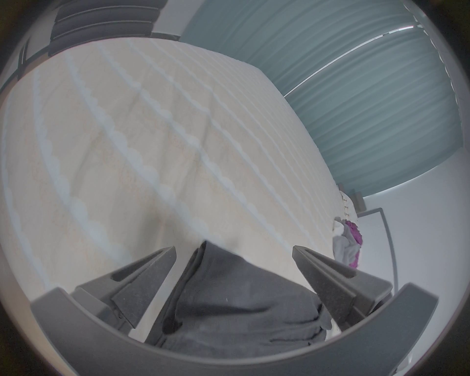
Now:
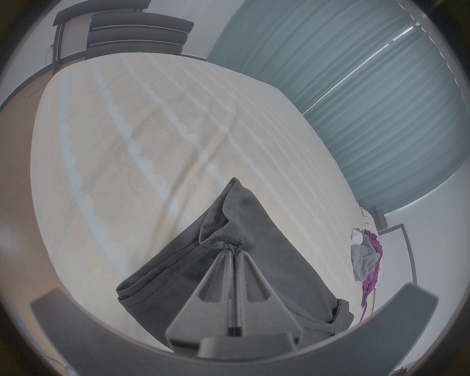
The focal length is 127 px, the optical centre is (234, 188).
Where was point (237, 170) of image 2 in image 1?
[215, 201]
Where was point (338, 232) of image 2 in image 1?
[321, 229]
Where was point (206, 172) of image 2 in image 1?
[176, 219]
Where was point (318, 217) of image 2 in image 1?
[302, 224]
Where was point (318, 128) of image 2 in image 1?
[300, 111]
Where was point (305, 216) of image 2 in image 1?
[291, 228]
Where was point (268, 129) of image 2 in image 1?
[249, 126]
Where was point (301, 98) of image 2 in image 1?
[283, 80]
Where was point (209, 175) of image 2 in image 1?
[180, 222]
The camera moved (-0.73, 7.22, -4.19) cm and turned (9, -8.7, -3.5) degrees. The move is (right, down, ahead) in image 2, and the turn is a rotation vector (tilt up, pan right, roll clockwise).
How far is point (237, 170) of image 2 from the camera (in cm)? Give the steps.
In image 1: (215, 201)
Lens distortion: small
With the camera's turn undone = (215, 201) rotated by (-9, 8.7, 3.5) degrees = (233, 221)
Parallax in y = 221 − 170 = 51 px
Pixels from centre = 221 − 188 = 33 px
Depth = (focal length × move down − pixels from centre × move ahead) / parallax = (127 × 7.22 − 33 × (-4.19)) / 51 = (916.94 − (-138.27)) / 51 = 1055.21 / 51 = 20.7 cm
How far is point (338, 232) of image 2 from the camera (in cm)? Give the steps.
In image 1: (321, 229)
Lens distortion: too large to triangulate
Depth by eye ≈ 35.7 cm
